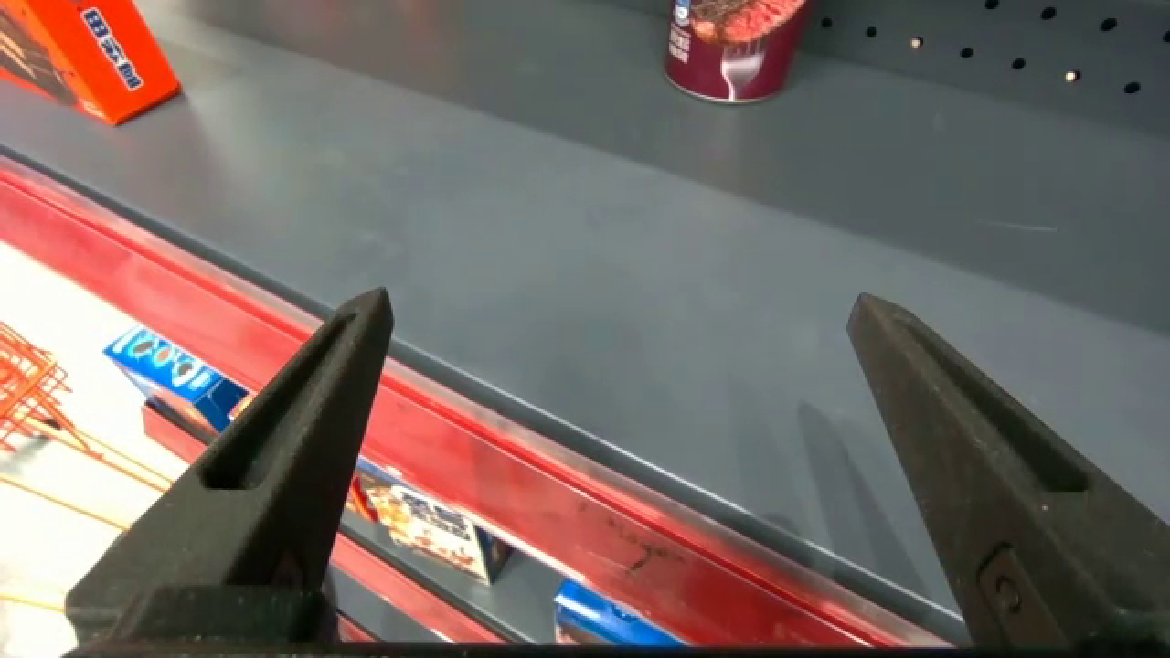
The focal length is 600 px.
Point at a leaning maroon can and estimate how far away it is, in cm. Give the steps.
Pixel: (732, 44)
Edge pixels: (668, 52), (794, 52)
Apparent size = 794 − 668 = 126 px
True size ≈ 7.3 cm
Depth = focal length × true size / apparent size = 600 × 7.3 / 126 = 34.8 cm
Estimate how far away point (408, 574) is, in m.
0.596
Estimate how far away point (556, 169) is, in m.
0.306
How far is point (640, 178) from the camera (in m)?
0.301
